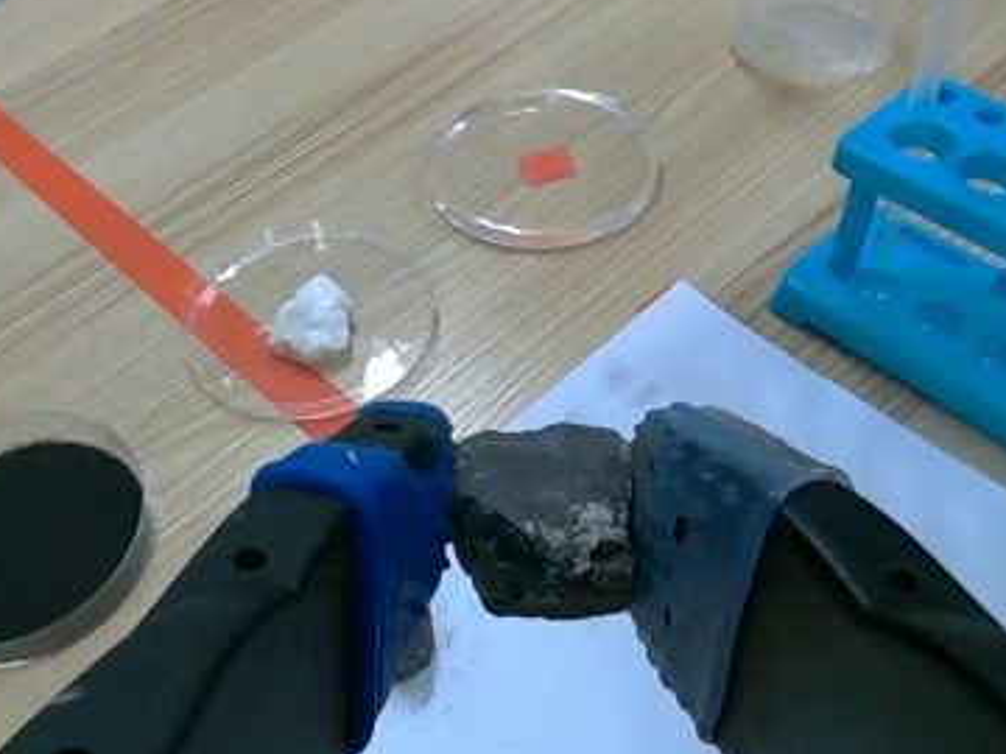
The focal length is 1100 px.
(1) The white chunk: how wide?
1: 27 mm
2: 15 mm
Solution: 1
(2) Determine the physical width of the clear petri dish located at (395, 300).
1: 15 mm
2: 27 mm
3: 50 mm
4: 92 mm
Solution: 4
